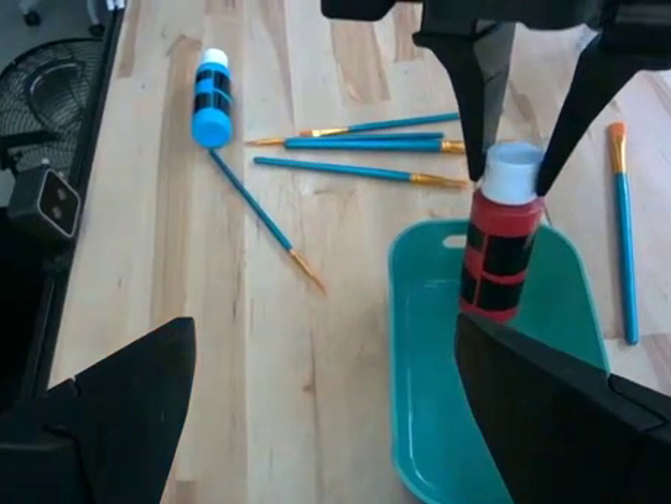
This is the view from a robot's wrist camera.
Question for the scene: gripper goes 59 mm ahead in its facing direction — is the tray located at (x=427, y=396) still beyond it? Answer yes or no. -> yes
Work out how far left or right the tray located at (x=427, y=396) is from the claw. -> 70 mm right
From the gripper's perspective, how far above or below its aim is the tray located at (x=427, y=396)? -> 123 mm down
